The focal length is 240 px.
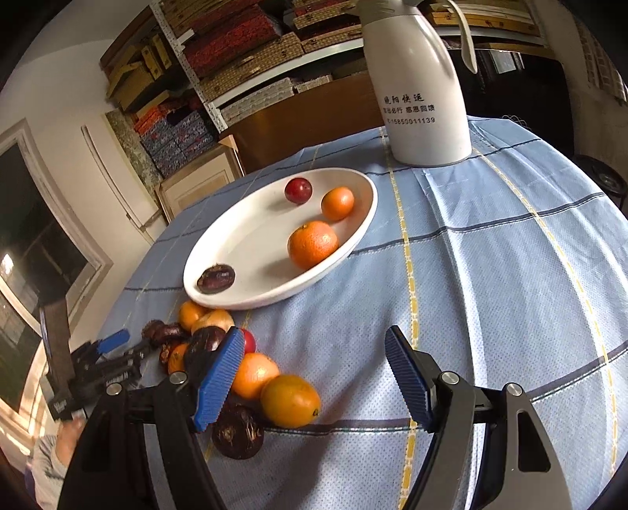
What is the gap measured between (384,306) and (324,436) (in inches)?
4.25

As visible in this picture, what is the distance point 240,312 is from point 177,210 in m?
1.364

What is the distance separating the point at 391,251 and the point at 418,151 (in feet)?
0.625

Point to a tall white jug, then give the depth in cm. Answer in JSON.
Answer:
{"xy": [424, 98], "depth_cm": 23.7}

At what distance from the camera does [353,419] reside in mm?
128

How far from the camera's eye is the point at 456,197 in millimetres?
239

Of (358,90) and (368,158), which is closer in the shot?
(368,158)

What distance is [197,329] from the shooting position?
17.7 centimetres

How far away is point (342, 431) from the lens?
124 millimetres

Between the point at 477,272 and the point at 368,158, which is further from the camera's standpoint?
the point at 368,158

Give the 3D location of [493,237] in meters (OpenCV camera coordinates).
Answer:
(0.167, -0.028, 0.180)

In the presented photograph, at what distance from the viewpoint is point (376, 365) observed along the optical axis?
15.1 cm

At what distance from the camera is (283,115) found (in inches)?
38.36

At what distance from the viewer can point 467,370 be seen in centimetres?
12.1

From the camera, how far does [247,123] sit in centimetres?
101.6

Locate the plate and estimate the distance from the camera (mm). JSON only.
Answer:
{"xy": [271, 271], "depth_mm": 260}

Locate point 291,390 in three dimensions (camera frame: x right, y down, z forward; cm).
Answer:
(-1.5, 7.4, 13.1)

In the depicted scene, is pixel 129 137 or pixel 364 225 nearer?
pixel 364 225

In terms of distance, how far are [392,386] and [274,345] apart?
0.343ft
